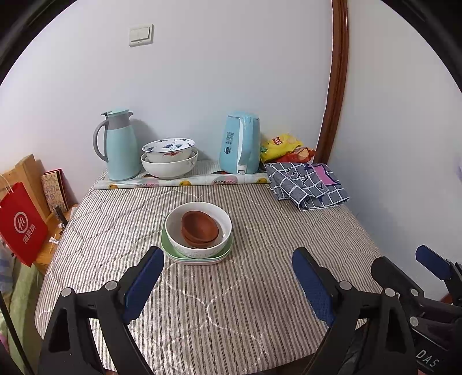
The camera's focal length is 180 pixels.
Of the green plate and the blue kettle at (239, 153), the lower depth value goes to the green plate.
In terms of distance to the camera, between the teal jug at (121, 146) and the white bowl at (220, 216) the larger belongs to the teal jug.
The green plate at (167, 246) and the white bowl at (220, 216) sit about 12 centimetres from each other.
